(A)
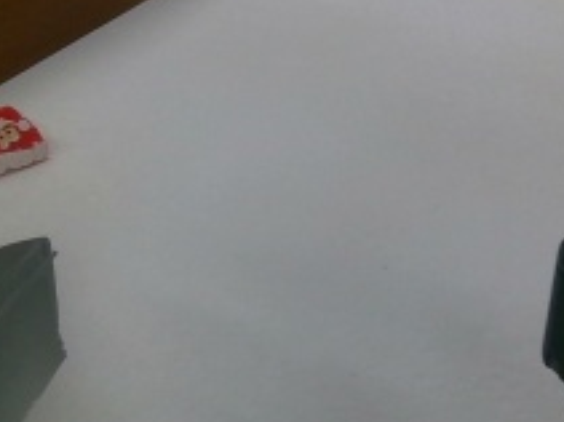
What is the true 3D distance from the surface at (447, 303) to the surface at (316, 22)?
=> 19.1 centimetres
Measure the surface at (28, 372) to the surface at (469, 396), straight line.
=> 11.4 centimetres
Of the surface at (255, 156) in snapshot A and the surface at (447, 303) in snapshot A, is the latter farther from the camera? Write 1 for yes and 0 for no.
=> 0
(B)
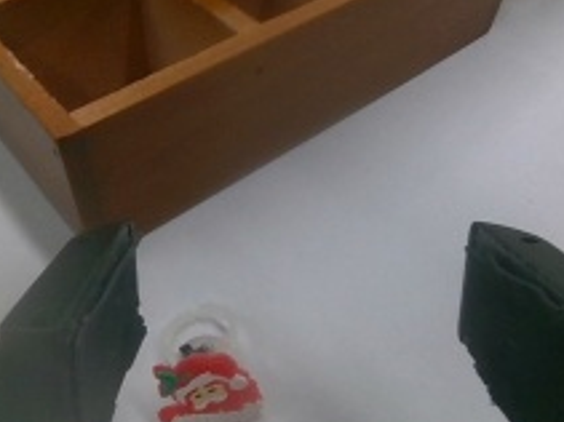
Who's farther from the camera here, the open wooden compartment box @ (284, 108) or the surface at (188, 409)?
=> the open wooden compartment box @ (284, 108)
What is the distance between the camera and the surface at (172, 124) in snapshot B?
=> 15.4 centimetres
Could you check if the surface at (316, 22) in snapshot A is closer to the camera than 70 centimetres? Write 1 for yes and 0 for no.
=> 1
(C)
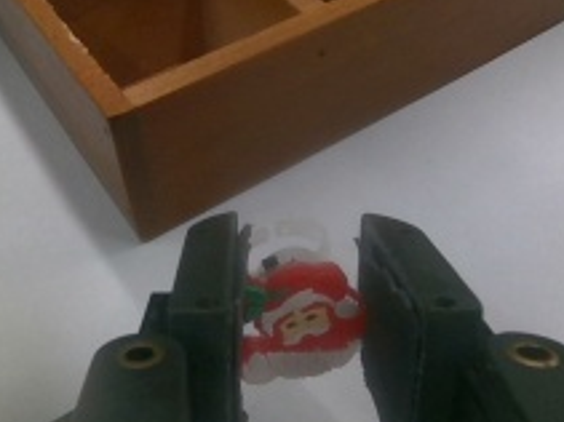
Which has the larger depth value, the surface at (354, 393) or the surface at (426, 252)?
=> the surface at (354, 393)
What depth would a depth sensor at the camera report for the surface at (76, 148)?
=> 18.9 centimetres
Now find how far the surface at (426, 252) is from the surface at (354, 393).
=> 6.8 centimetres
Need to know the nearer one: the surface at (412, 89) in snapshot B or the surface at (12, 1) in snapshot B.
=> the surface at (12, 1) in snapshot B
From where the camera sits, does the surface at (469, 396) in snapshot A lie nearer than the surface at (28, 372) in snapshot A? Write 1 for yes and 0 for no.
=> 0
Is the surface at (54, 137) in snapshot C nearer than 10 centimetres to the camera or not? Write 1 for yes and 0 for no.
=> 0
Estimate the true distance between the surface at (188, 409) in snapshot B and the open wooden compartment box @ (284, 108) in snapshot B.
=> 9.8 centimetres
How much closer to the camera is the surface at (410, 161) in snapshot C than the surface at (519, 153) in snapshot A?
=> 3.5 centimetres
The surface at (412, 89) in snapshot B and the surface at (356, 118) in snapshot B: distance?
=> 2.9 centimetres
